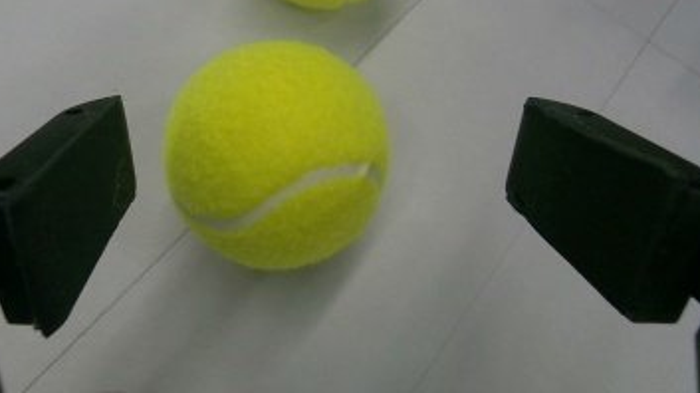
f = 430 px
In reality, the tennis ball located at (276,149) is 58 mm wide.
